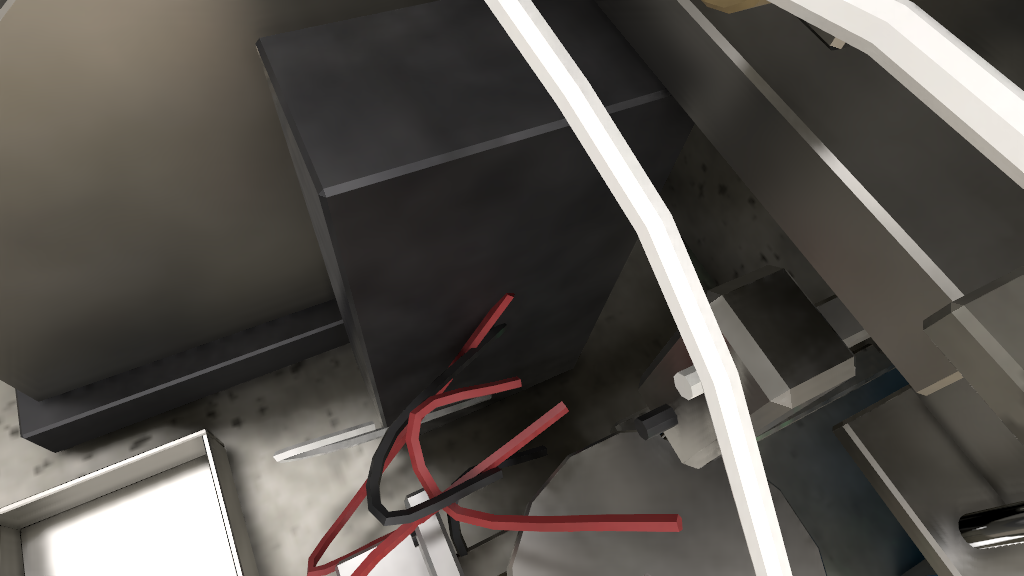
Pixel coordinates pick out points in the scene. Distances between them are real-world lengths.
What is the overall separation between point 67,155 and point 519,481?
0.831ft

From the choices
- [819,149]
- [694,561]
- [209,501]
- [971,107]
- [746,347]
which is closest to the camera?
[971,107]

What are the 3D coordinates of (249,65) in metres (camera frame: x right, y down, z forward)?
(-0.088, -0.075, 0.201)

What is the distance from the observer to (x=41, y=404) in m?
0.30

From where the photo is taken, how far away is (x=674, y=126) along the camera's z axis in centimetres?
18.8

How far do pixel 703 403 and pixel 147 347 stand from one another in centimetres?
27.1

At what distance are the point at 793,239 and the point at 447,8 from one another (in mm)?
119

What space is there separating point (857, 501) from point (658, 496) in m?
0.19

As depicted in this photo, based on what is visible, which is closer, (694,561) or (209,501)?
(694,561)

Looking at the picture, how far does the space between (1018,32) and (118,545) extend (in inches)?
15.95

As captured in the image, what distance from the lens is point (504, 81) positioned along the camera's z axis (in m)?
0.17

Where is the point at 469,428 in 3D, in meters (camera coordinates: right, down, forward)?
(-0.025, 0.081, 0.345)

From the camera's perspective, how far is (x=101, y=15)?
0.17 meters

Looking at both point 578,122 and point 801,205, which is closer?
point 578,122

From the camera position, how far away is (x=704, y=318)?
0.09 m

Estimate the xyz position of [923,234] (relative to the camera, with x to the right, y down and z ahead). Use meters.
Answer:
(0.083, -0.011, 0.120)

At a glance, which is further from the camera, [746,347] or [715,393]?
[746,347]

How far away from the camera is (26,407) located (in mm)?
297

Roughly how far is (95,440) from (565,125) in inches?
12.32

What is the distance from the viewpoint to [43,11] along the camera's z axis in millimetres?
161

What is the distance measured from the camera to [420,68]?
16.6cm

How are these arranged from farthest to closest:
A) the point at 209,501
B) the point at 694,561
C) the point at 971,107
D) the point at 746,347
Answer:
1. the point at 209,501
2. the point at 694,561
3. the point at 746,347
4. the point at 971,107

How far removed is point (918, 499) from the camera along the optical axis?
0.723ft
